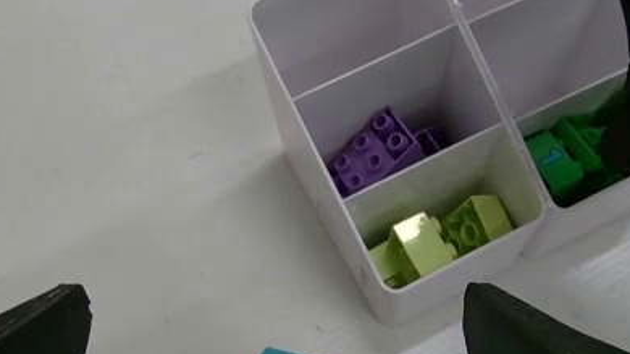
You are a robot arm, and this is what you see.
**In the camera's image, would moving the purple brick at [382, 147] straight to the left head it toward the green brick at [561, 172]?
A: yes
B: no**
B

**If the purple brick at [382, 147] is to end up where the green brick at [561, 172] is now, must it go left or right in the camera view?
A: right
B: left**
A

